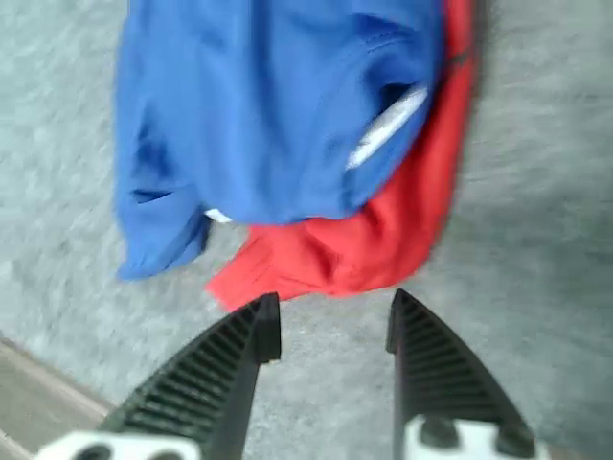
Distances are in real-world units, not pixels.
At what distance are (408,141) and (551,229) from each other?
80mm

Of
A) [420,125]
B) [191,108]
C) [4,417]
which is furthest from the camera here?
[4,417]

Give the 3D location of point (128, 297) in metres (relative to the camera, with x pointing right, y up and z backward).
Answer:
(-0.109, -0.041, -0.269)

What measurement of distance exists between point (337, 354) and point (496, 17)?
0.179m

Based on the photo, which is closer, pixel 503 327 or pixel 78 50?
pixel 503 327

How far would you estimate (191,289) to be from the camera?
0.255 metres

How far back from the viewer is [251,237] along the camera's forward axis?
0.786 feet

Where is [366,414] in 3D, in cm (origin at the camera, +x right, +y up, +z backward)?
(3.1, -9.3, -22.0)

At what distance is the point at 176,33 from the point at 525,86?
0.162 meters

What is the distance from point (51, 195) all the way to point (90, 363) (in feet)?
0.375

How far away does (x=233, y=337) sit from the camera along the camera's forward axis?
10.8 cm

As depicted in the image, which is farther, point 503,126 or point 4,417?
point 4,417

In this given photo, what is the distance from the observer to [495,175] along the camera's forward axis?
7.88 inches

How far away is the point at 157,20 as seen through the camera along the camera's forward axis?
8.28 inches

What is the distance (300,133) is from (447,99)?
0.064 m

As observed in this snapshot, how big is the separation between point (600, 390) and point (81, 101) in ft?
1.077

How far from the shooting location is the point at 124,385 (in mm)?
268

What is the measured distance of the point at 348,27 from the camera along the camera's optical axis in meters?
0.172

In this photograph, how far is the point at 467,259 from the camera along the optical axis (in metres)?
0.203

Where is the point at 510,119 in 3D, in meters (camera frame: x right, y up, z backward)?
(0.094, 0.051, -0.198)

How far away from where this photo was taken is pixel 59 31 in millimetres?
292

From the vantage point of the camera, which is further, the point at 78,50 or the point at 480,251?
the point at 78,50

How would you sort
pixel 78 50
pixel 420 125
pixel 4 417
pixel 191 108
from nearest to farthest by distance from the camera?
pixel 420 125, pixel 191 108, pixel 78 50, pixel 4 417
